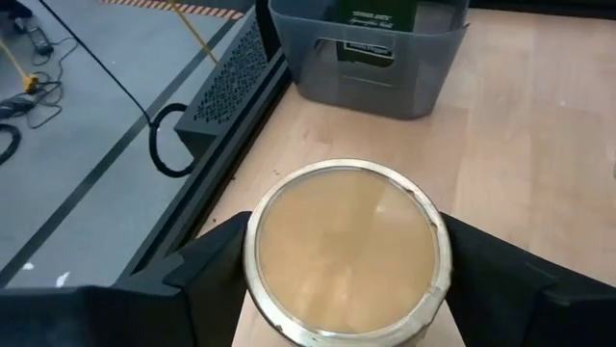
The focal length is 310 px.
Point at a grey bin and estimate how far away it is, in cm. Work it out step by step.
Pixel: (395, 91)
Edge pixels: (287, 59), (452, 59)
Apparent span = 452 - 287 = 165 px
Real span ~ 12.2 cm
Depth = focal length * real span / apparent span = 310 * 12.2 / 165 = 22.9 cm
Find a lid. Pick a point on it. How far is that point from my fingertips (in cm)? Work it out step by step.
Where the fingertips would meet: pixel (339, 231), depth ~ 11.0 cm
Lid: pixel (347, 253), depth ~ 8.7 cm
Ahead = object depth - fingertip depth = 8.7 - 11.0 = -2.3 cm
Right of the fingertips ~ 0.0 cm
Down from the fingertips ~ 0.2 cm
Straight-line distance = sqrt(ahead**2 + right**2 + down**2) = sqrt((-2.3)**2 + 0.0**2 + 0.2**2) = 2.3 cm
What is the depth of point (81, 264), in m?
1.140
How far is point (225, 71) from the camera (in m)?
0.759
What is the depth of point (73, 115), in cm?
163.6
